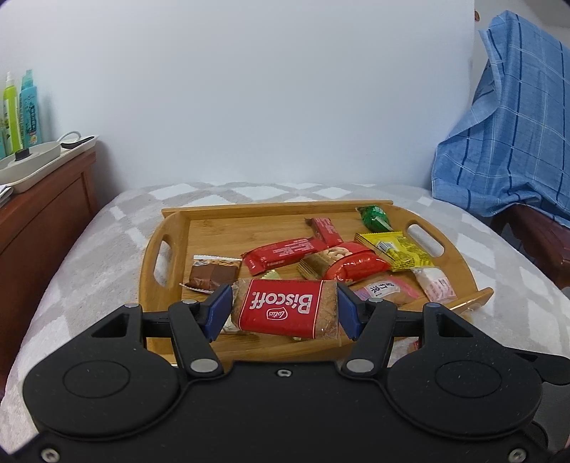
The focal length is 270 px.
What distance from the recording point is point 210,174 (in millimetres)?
599

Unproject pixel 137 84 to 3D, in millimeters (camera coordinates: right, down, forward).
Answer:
(-318, -306, 456)

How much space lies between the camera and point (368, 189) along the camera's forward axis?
60.6 centimetres

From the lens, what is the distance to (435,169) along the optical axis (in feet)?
2.085

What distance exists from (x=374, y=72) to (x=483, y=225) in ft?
1.473

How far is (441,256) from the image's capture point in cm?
29.7

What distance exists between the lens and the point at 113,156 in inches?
20.42

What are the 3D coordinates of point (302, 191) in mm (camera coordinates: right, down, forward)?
(38, -69, 547)

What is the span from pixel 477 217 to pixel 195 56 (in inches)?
32.24

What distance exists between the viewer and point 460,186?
0.644 metres

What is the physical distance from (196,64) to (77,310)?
0.504 meters

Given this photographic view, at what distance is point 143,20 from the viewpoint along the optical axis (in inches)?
15.05

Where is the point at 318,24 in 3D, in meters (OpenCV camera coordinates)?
(0.077, -0.450, 0.471)

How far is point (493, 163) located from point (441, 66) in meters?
0.321

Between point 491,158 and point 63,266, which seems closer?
point 63,266

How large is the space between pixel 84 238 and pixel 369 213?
453mm

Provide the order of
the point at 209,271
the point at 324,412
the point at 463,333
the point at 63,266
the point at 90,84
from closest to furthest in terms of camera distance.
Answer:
1. the point at 324,412
2. the point at 463,333
3. the point at 209,271
4. the point at 63,266
5. the point at 90,84

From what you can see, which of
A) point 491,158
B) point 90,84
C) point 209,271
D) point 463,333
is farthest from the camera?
point 491,158

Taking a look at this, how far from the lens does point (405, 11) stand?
467 millimetres

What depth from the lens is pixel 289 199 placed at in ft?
1.623

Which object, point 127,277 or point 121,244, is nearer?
point 127,277

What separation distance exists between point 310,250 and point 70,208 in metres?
0.422

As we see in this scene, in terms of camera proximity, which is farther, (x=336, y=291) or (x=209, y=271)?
(x=209, y=271)
